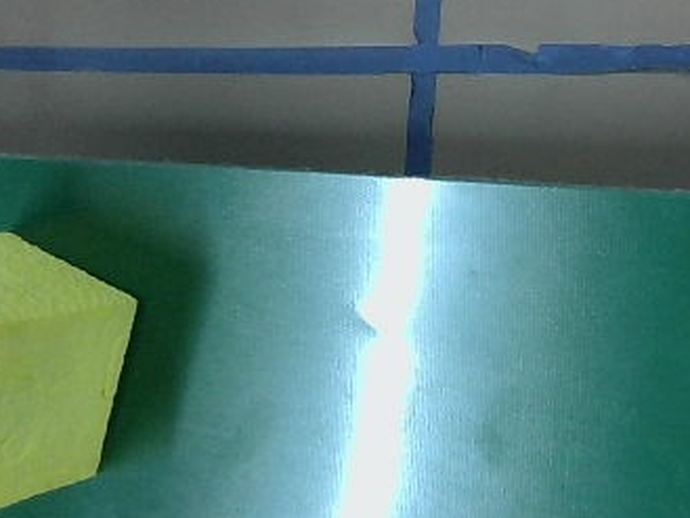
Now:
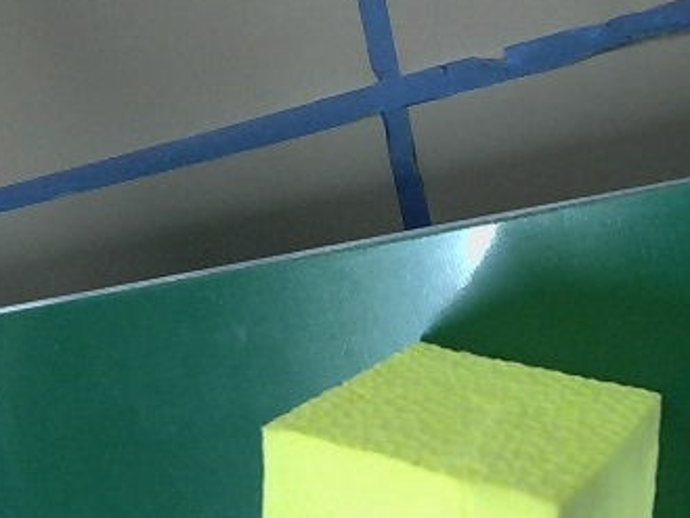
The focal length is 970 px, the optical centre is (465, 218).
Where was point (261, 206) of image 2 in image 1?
[275, 128]
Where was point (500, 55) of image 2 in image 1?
[533, 50]
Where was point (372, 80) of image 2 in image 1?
[411, 42]
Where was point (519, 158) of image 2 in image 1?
[525, 144]
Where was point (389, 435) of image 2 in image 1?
moved
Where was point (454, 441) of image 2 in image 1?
moved
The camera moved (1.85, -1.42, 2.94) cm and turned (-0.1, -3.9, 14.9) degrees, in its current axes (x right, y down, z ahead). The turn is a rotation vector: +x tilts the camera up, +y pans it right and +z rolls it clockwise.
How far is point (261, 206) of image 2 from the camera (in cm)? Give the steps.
Same point in image 1: (275, 128)
Lens distortion: small
With the camera's turn undone = (275, 128) rotated by (0.1, 3.9, -14.9) degrees = (325, 170)
Parallax in x = 325 - 261 = 64 px
Pixels from centre = 325 - 465 = -140 px
Depth = (focal length · move right - pixels from centre · move ahead) / parallax = (970 · 1.85 - (-140) · 2.94) / 64 = (1794.5 - (-411.6)) / 64 = 2206.1 / 64 = 34.5 cm
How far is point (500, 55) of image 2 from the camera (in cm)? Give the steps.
Same point in image 1: (533, 50)
Lens distortion: small
With the camera's turn undone = (533, 50) rotated by (0.1, 3.9, -14.9) degrees = (553, 27)
Parallax in x = 553 - 500 = 53 px
Pixels from centre = 553 - 465 = 88 px
Depth = (focal length · move right - pixels from centre · move ahead) / parallax = (970 · 1.85 - 88 · 2.94) / 53 = (1794.5 - 258.72) / 53 = 1535.78 / 53 = 29.0 cm
